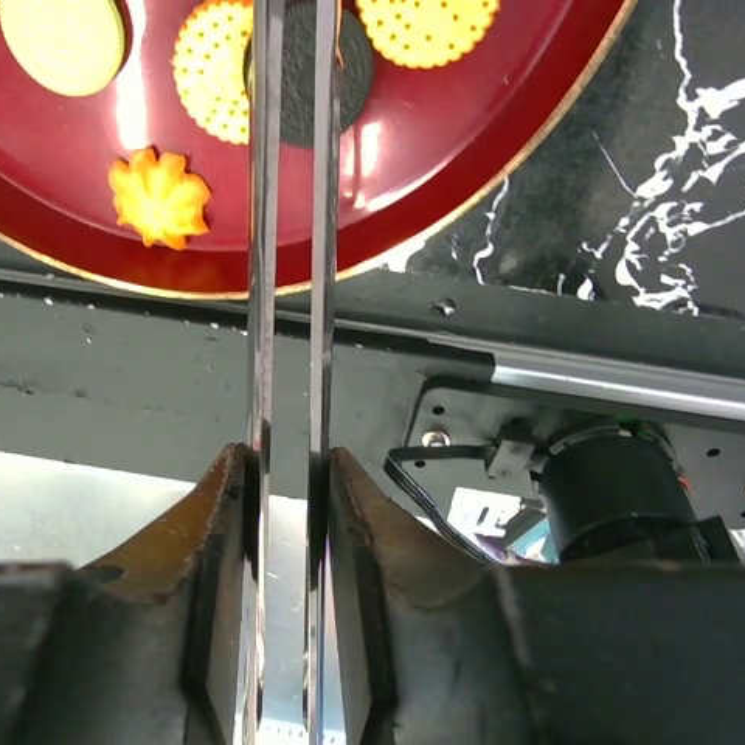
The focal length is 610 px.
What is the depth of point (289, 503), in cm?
37.7
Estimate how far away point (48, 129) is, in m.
0.248
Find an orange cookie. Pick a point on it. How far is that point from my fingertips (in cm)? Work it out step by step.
Where the fingertips would meet: at (289, 458), depth ≈ 14.9 cm
Orange cookie: at (416, 31), depth ≈ 20.1 cm
Forward = object depth − fingertip depth = 20.1 − 14.9 = 5.2 cm
Right of the fingertips ≈ 4.2 cm
Down from the fingertips ≈ -13.5 cm
Total distance = √(forward² + right² + down²) = √(5.2² + 4.2² + (-13.5)²) = 15.1 cm
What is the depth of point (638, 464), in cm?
28.0
